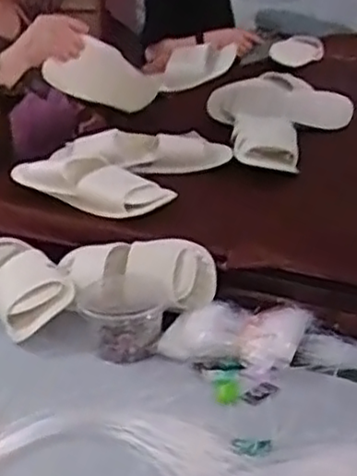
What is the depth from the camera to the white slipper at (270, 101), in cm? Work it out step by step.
Edge pixels: (207, 99), (354, 107)
Physical size across the view ~ 32.4 cm
Size in pixels = sqrt((354 - 207)**2 + (107 - 99)**2) = 147 px
Focal length ~ 690 px
Distance from the camera = focal length * physical size / size in pixels = 690 * 32.4 / 147 = 152.1 cm
